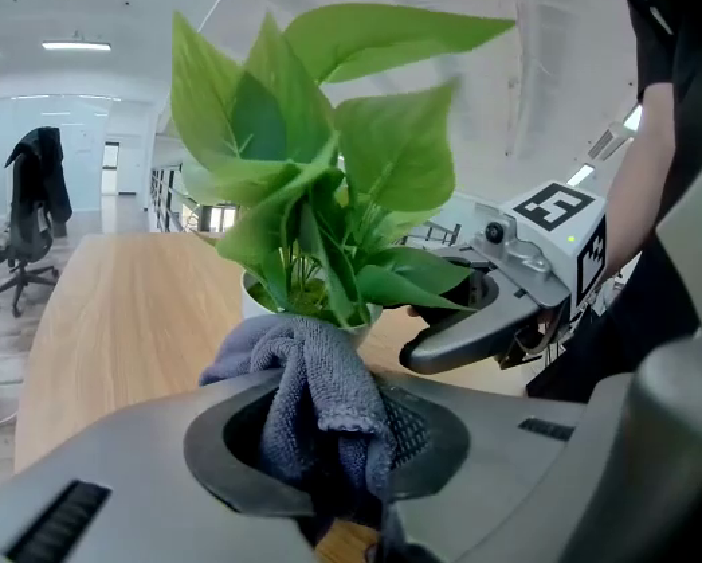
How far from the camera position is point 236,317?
23.5 centimetres

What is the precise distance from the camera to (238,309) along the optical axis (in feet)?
0.82

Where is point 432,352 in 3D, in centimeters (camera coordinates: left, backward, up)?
(-5.0, -11.8, -4.3)

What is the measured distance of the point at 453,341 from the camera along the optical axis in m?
0.12

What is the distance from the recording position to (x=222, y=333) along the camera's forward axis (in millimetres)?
201

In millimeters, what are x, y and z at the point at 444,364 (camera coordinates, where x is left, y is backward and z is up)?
(-60, -121, -52)

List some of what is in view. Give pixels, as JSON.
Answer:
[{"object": "bunched grey cloth", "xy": [320, 388]}]

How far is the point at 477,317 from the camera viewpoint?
0.13 m

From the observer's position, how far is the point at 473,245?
0.20 meters

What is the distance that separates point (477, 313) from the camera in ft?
0.43

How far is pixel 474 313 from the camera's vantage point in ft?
0.43
